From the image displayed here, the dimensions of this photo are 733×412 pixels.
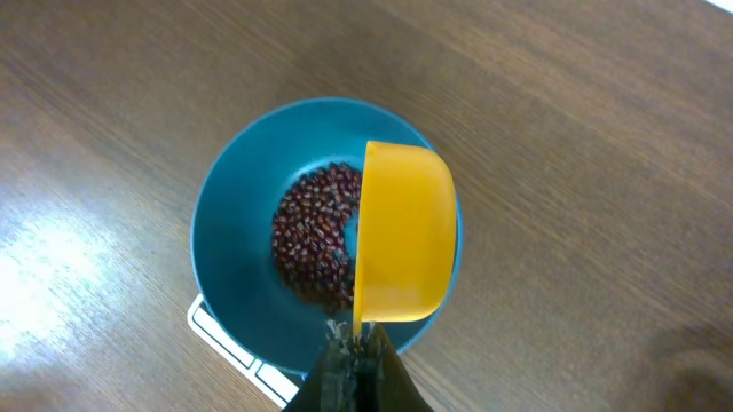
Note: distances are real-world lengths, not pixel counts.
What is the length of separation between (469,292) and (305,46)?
0.272 m

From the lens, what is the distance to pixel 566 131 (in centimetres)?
31.4

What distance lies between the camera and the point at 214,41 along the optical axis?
1.226 ft

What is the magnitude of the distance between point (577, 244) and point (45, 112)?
0.534 m

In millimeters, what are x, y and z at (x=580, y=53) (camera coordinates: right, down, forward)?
(189, -133, 322)

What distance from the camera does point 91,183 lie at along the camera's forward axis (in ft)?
1.209

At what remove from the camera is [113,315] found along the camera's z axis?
1.130ft

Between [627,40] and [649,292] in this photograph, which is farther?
[627,40]

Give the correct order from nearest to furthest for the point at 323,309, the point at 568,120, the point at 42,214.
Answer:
the point at 323,309 < the point at 568,120 < the point at 42,214

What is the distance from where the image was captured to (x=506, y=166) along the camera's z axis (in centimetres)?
31.6

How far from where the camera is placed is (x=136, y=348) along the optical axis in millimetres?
337

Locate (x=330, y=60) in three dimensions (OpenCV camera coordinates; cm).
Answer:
(-3.1, -13.8, 35.3)

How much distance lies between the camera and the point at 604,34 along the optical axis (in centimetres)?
32.2

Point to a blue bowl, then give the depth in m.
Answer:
(230, 195), 0.259 m

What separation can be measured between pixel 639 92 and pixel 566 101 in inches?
2.33

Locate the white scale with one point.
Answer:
(223,337)

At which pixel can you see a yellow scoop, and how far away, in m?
(401, 230), 0.094 m

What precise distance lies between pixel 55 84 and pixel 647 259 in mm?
588

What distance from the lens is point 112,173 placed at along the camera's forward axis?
1.204 ft

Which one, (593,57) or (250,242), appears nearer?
(250,242)
